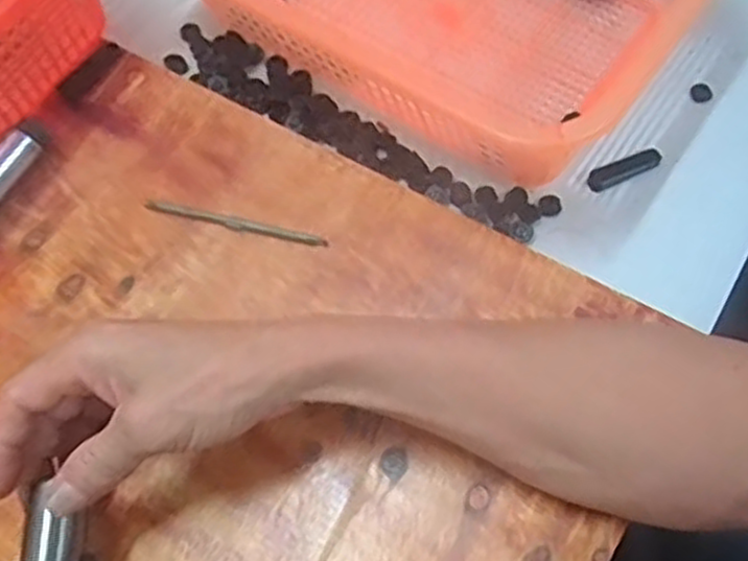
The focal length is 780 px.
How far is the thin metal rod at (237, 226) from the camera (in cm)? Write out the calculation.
Opposite edges: (146, 202), (329, 245)
Actual span ≈ 11.3 cm
Span in pixels = √((329 - 146)² + (245 - 202)²) = 188 px
Depth = focal length · actual span / span in pixels = 780 · 11.3 / 188 = 46.9 cm
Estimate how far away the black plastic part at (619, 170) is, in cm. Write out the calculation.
Opposite edges: (586, 185), (660, 153)
Actual span ≈ 5.1 cm
Span in pixels = √((660 - 586)² + (185 - 153)²) = 81 px
Depth = focal length · actual span / span in pixels = 780 · 5.1 / 81 = 49.1 cm
